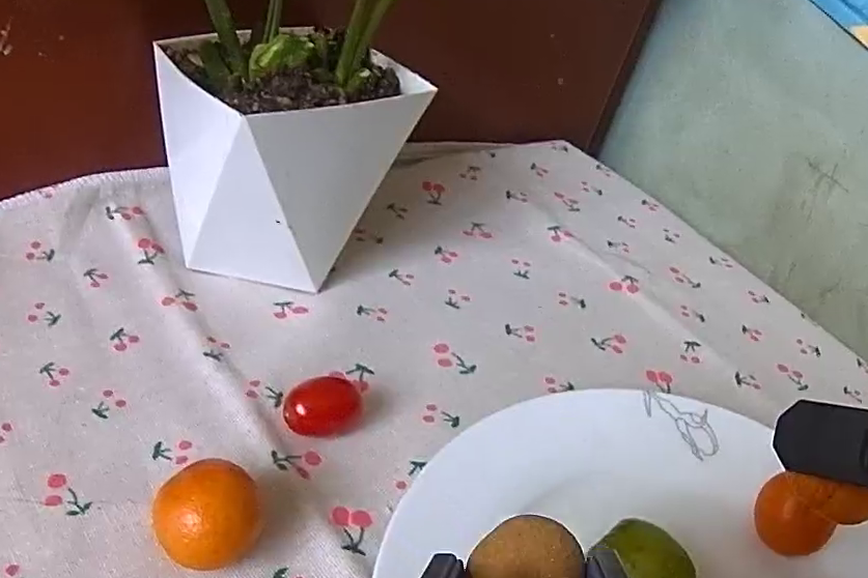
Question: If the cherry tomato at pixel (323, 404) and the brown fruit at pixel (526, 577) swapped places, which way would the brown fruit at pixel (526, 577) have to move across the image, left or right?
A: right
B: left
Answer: B: left

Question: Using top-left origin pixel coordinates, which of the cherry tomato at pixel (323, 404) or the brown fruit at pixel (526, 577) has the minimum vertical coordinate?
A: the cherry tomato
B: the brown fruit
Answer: A: the cherry tomato

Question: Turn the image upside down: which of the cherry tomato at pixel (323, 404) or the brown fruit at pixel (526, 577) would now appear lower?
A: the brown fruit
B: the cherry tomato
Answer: B: the cherry tomato

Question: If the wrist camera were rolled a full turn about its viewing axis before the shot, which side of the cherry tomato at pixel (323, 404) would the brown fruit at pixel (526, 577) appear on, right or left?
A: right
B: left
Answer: A: right

